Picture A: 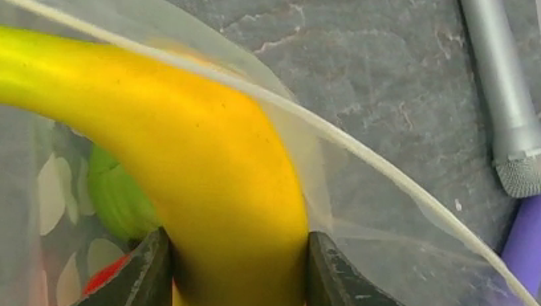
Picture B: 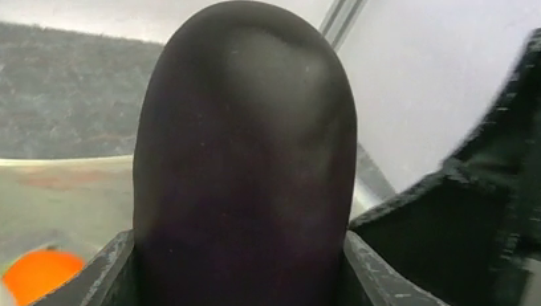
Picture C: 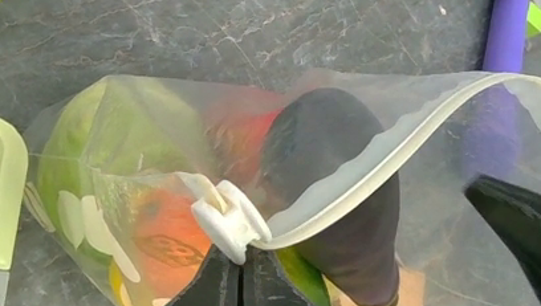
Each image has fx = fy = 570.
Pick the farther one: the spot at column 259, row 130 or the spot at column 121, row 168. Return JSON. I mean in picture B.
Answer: {"value": "spot at column 121, row 168"}
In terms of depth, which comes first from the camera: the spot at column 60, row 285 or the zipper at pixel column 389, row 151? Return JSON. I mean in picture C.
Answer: {"value": "zipper at pixel column 389, row 151"}
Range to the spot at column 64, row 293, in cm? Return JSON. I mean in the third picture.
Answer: {"value_cm": 32.5}
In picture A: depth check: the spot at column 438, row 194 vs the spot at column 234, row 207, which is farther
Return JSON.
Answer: {"value": "spot at column 438, row 194"}
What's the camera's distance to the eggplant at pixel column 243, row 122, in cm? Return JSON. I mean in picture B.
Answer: {"value_cm": 10.6}
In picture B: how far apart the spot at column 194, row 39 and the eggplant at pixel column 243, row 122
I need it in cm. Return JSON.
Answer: {"value_cm": 1.9}
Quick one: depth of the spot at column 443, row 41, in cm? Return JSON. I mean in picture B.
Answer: {"value_cm": 69.4}
